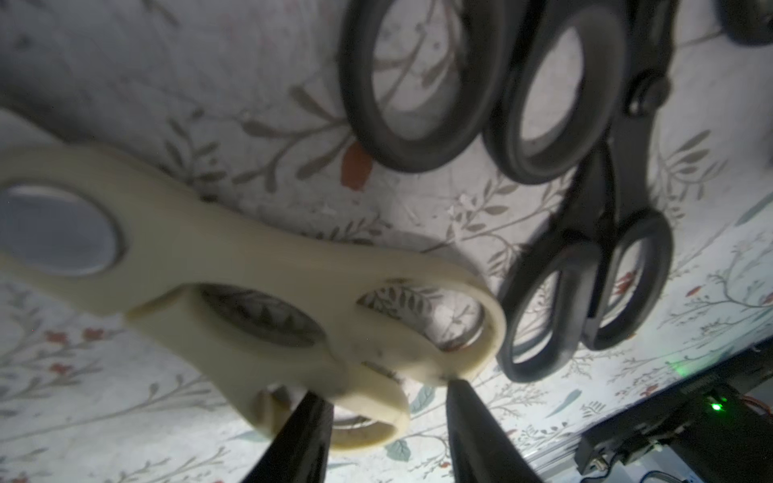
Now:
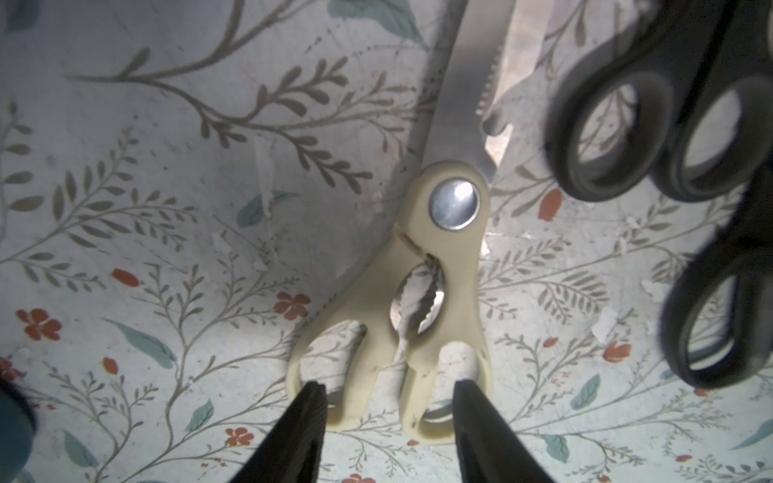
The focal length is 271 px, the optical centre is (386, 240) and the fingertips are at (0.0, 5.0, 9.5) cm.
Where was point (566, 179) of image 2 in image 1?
[366, 135]
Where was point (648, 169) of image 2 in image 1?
[479, 129]
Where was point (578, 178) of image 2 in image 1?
[383, 138]
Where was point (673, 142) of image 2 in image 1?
[508, 94]
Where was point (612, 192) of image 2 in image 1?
[434, 161]
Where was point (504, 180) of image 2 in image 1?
[272, 109]
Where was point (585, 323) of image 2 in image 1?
[417, 324]
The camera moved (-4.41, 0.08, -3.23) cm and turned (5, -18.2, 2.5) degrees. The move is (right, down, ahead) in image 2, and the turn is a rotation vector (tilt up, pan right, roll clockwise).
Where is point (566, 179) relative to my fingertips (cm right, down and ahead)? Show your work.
Same point in image 1: (366, 135)
Lens distortion: small
Corrected for the turn = (366, 135) rotated by (-5, 18.2, -2.5) degrees = (449, 158)
Disparity in x = 449 - 566 = -117 px
Pixels from centre = 449 - 386 = 63 px
Depth = (focal length * move right - pixels from centre * move ahead) / disparity = (271 * (-4.41) - 63 * (-3.23)) / (-117) = (-1195.11 - (-203.49)) / (-117) = -991.62 / (-117) = 8.5 cm
Right of the camera = (x - centre x) * depth / focal length = (566 - 386) * 8.5 / 271 = 5.6 cm
Down from the camera = (y - centre y) * depth / focal length = (179 - 240) * 8.5 / 271 = -1.9 cm
Offset = (right, down, depth) - fingertips = (5.6, -1.9, 8.5) - (0.0, 5.0, 9.5) = (5.6, -6.9, -1.0) cm
Between the fingers? no
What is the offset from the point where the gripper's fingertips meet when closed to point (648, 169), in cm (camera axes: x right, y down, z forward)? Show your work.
Same point in image 1: (479, 129)
Lens distortion: small
Corrected for the turn = (479, 129) rotated by (-5, 18.2, -2.5) degrees = (580, 132)
Disparity in x = 580 - 648 = -68 px
Pixels from centre = 580 - 386 = 194 px
Depth = (focal length * move right - pixels from centre * move ahead) / disparity = (271 * (-4.41) - 194 * (-3.23)) / (-68) = (-1195.11 - (-626.62)) / (-68) = -568.49 / (-68) = 8.4 cm
Right of the camera = (x - centre x) * depth / focal length = (648 - 386) * 8.4 / 271 = 8.1 cm
Down from the camera = (y - centre y) * depth / focal length = (169 - 240) * 8.4 / 271 = -2.2 cm
Offset = (right, down, depth) - fingertips = (8.1, -2.2, 8.4) - (0.0, 5.0, 9.5) = (8.1, -7.2, -1.1) cm
Between the fingers? no
